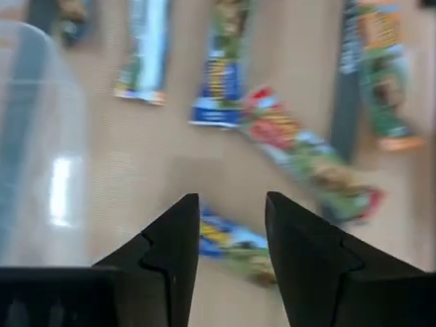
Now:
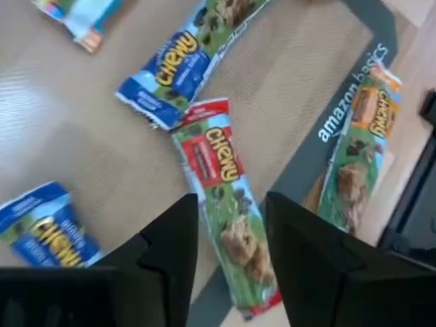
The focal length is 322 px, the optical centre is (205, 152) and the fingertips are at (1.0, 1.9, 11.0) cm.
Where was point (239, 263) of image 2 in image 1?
[330, 189]
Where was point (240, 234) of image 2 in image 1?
[320, 170]
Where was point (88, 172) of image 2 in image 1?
[201, 180]
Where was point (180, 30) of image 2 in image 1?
[207, 58]
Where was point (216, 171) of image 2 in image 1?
[283, 136]
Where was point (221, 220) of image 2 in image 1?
[301, 167]
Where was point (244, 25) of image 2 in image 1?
[248, 27]
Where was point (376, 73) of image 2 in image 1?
[363, 1]
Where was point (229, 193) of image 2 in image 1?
[299, 147]
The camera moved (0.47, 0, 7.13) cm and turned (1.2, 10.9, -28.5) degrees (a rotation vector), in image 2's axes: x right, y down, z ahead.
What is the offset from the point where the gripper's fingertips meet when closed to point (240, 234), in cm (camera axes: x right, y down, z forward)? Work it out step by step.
Same point in image 1: (320, 170)
Lens distortion: small
Without the rotation = (320, 170) rotated by (-1.2, -10.9, 28.5) degrees = (234, 212)
Parallax in y = 212 - 234 = -22 px
Pixels from centre = 212 - 152 = 60 px
Depth = (focal length × move down - pixels from centre × move ahead) / parallax = (322 × 0 - 60 × 7.13) / (-22) = (0 - 427.8) / (-22) = -427.8 / (-22) = 19.4 cm
Right of the camera = (x - centre x) × depth / focal length = (240 - 205) × 19.4 / 322 = 2.1 cm
Down from the camera = (y - centre y) × depth / focal length = (234 - 152) × 19.4 / 322 = 4.9 cm
From the fingertips = (right, down, depth) - fingertips = (2.1, 4.9, 19.4) - (1.0, 1.9, 11.0) = (1.1, 3.0, 8.4) cm
If I closed now, would that point be between the fingertips? no
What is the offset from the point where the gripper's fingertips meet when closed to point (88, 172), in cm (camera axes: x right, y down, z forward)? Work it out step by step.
Same point in image 1: (201, 180)
Lens distortion: small
Without the rotation = (201, 180) rotated by (-1.2, -10.9, 28.5) degrees = (126, 167)
Parallax in x = 126 - 88 = 38 px
Pixels from centre = 126 - 205 = -79 px
Depth = (focal length × move right - pixels from centre × move ahead) / parallax = (322 × 0.47 - (-79) × 7.13) / 38 = (151.34 - (-563.27)) / 38 = 714.61 / 38 = 18.8 cm
Right of the camera = (x - centre x) × depth / focal length = (88 - 205) × 18.8 / 322 = -6.8 cm
Down from the camera = (y - centre y) × depth / focal length = (172 - 152) × 18.8 / 322 = 1.2 cm
From the fingertips = (right, down, depth) - fingertips = (-6.8, 1.2, 18.8) - (1.0, 1.9, 11.0) = (-7.8, -0.7, 7.8) cm
If I closed now, would that point be between the fingertips? no
